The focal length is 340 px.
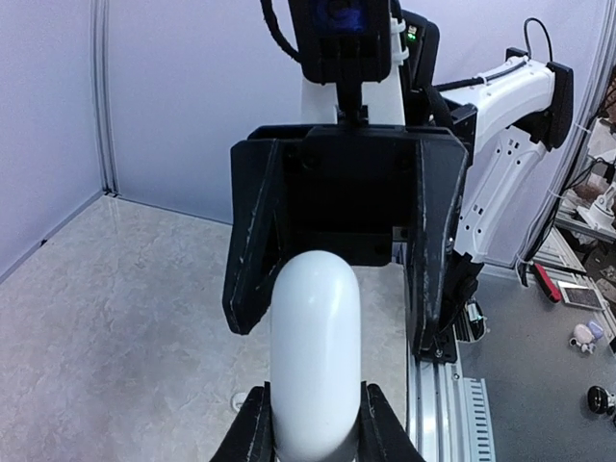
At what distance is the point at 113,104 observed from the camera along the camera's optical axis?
0.662 meters

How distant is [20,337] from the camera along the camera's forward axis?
0.367 m

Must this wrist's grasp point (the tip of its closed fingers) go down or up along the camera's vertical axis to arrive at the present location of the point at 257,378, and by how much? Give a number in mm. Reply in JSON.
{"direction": "down", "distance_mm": 141}

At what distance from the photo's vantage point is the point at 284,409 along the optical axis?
0.074 m

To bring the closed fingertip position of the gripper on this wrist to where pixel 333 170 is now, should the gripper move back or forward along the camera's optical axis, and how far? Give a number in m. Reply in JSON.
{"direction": "forward", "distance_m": 0.048}

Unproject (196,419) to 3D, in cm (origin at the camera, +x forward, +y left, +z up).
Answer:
(34.9, 13.4, -22.4)

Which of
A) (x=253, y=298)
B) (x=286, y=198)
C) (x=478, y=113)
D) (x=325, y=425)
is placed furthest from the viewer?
(x=478, y=113)

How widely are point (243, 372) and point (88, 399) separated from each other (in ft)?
0.703

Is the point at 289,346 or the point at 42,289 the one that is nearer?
the point at 289,346

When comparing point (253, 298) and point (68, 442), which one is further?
point (68, 442)

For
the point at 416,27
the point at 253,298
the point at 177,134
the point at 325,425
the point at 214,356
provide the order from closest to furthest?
the point at 325,425 < the point at 253,298 < the point at 416,27 < the point at 214,356 < the point at 177,134

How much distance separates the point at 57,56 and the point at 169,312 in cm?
55.2

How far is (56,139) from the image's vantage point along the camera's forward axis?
55.5cm

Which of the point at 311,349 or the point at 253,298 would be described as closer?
the point at 311,349

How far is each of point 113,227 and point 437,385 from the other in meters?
0.660

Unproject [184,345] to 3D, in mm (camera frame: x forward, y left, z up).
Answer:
(435, 174, -158)

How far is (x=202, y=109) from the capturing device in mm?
639

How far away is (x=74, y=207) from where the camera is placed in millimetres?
663

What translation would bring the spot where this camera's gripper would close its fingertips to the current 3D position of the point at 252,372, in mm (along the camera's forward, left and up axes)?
(325, 76, -136)

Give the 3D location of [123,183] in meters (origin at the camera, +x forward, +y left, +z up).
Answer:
(0.773, 0.472, 0.123)

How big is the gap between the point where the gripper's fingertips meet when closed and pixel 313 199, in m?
0.084

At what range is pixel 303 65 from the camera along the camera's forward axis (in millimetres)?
120

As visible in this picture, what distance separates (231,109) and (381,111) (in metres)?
0.547

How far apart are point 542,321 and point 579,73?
49.6cm

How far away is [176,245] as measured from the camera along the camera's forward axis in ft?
1.995

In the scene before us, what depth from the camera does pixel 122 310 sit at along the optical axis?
0.462m

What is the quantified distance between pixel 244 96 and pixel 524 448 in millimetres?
755
